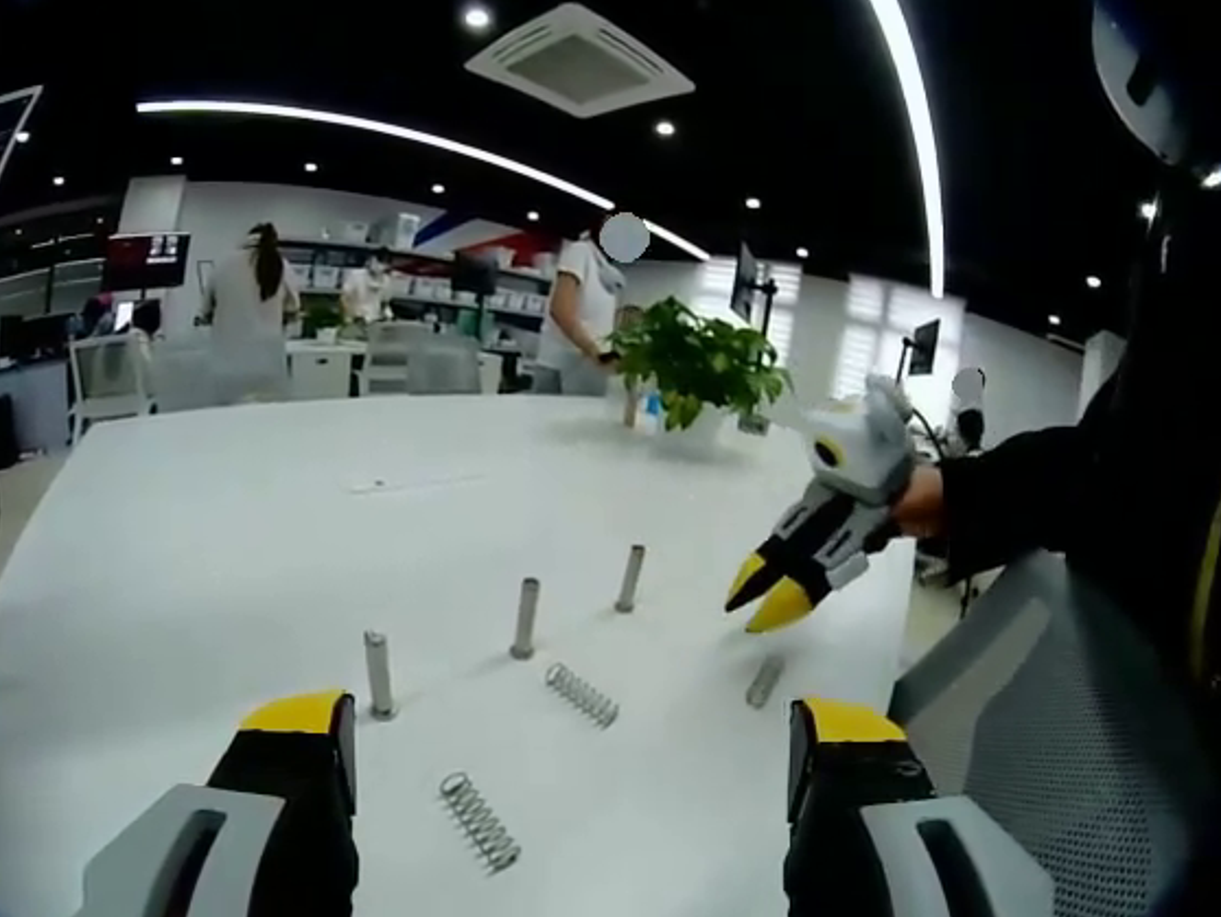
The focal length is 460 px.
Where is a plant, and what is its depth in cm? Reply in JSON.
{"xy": [701, 360], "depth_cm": 88.2}
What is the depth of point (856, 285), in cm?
435.1
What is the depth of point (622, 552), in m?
0.49
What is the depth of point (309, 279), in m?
4.29
